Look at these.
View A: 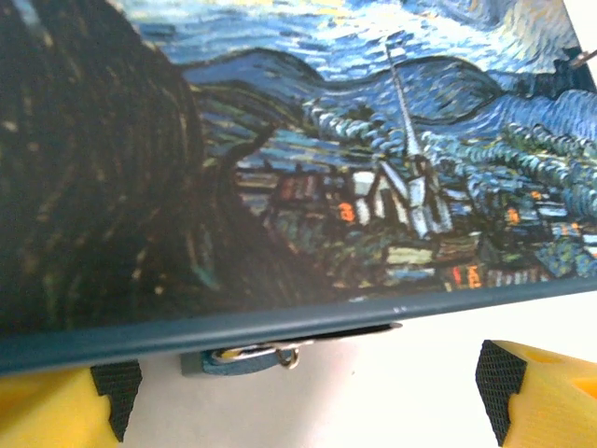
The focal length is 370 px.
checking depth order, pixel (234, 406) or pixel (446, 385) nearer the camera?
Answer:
pixel (234, 406)
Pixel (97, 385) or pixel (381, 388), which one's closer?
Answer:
pixel (97, 385)
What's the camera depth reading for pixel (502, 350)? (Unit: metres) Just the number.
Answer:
0.083
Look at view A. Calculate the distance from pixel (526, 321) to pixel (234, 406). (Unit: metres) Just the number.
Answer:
0.142
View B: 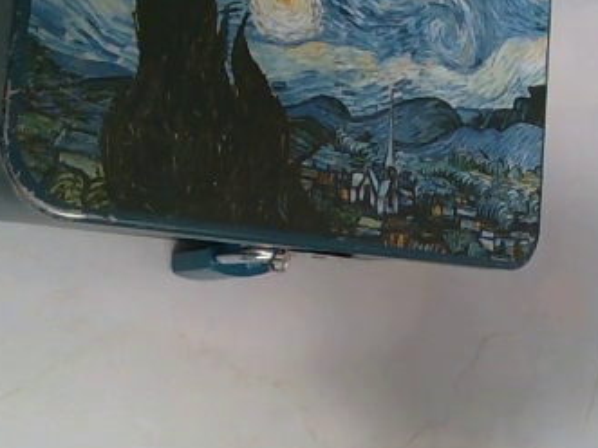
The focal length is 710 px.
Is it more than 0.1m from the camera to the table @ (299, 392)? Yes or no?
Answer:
Yes
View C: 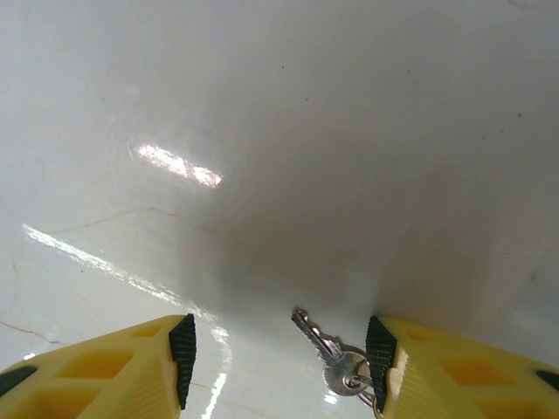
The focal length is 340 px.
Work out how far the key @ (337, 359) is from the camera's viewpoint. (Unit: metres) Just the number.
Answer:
0.100
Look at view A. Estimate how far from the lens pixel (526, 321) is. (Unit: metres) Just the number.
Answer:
0.171
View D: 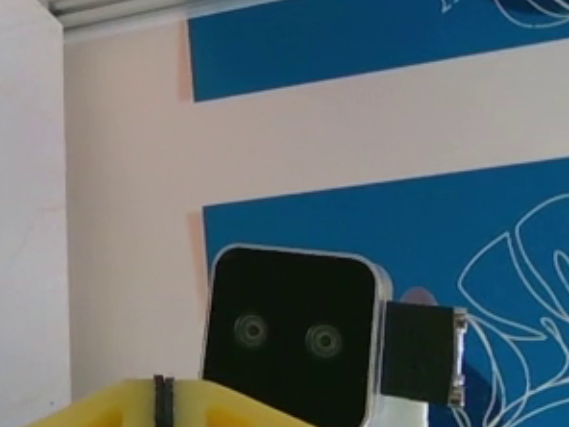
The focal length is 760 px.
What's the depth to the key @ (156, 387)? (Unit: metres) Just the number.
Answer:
0.089
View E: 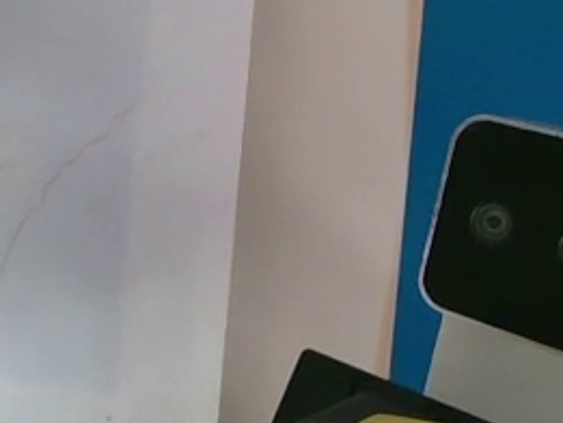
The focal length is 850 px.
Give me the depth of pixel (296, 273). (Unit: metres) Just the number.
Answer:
0.717
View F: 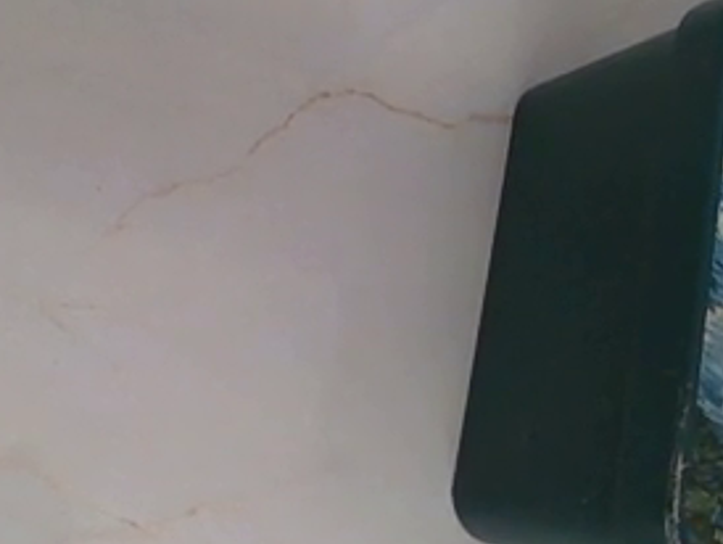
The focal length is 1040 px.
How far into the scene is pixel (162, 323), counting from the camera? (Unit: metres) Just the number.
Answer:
0.230
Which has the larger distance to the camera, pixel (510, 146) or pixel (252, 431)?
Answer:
pixel (510, 146)
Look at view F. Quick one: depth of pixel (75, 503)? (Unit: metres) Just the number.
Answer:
0.216
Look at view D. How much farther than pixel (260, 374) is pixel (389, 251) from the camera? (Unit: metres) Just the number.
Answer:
0.540
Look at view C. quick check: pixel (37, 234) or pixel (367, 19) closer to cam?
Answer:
pixel (367, 19)
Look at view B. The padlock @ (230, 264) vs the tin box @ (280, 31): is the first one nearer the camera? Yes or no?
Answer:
No
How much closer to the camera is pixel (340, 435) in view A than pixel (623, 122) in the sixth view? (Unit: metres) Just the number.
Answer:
0.127
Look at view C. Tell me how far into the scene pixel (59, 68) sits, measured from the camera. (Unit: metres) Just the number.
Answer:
0.084
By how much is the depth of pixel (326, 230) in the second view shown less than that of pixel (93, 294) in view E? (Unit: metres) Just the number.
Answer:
0.297
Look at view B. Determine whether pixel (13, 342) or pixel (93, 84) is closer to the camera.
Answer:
pixel (93, 84)
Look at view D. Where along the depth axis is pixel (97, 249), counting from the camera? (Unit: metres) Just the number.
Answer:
0.769
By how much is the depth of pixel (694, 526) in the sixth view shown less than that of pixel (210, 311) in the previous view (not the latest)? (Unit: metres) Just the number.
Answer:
0.447
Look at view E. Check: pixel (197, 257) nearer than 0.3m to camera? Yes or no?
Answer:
No
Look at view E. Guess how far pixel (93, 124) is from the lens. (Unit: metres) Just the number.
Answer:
0.456
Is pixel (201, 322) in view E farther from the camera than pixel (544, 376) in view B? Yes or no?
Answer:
Yes
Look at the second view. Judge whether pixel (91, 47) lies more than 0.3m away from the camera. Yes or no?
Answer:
No
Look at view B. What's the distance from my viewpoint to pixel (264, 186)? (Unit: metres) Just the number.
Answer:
0.171
